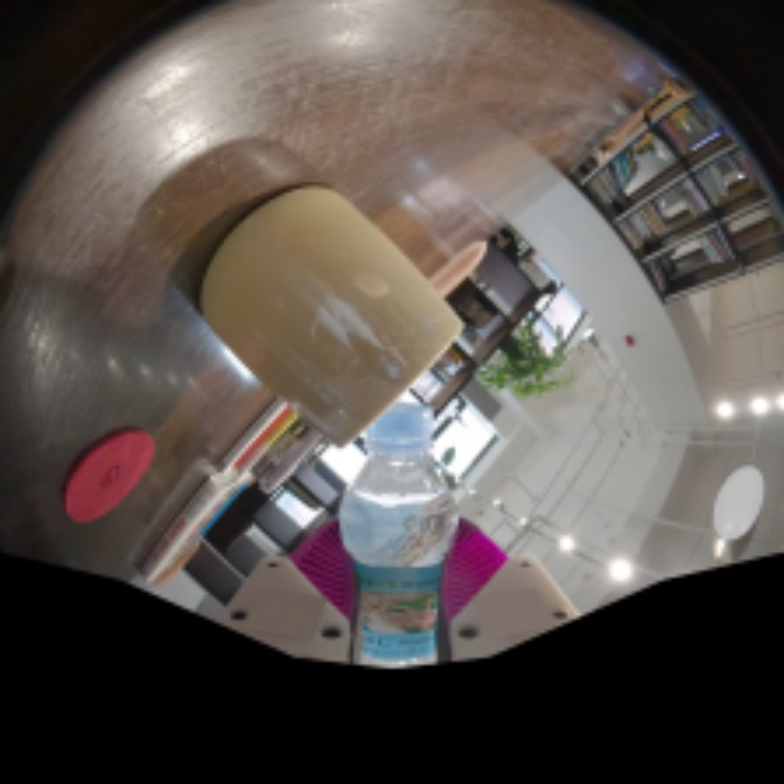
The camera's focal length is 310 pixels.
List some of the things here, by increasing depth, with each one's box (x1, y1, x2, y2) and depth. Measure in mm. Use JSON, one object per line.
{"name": "beige cylindrical cup", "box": [200, 186, 462, 444], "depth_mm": 90}
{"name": "green plant", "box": [476, 322, 574, 399], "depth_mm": 1800}

